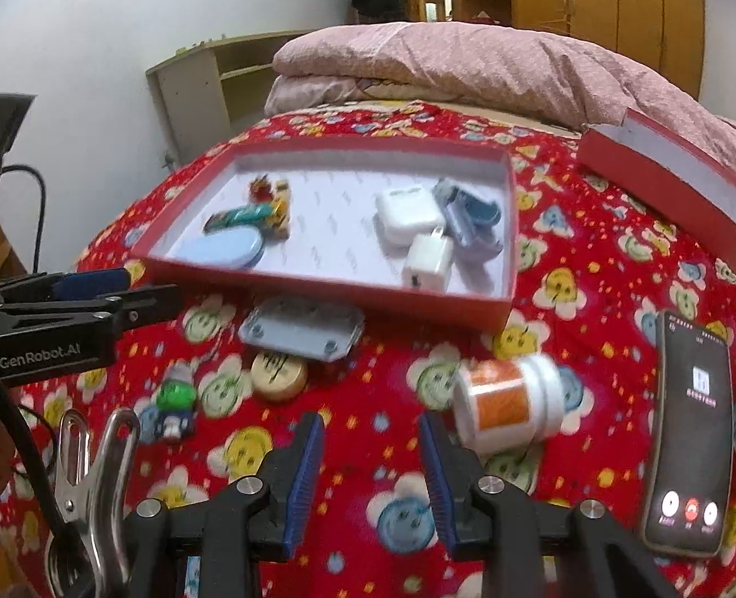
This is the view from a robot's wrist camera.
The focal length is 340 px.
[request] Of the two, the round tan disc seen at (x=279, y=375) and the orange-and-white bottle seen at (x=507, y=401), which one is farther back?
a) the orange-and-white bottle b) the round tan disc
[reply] b) the round tan disc
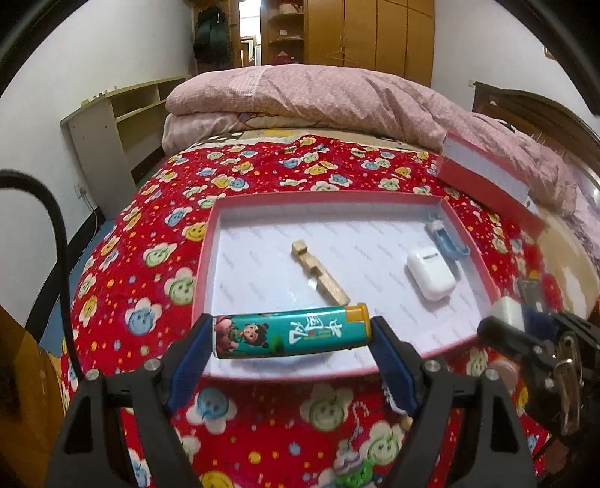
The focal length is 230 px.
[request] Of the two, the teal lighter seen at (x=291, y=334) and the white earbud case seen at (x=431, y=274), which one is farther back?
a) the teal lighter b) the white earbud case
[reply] b) the white earbud case
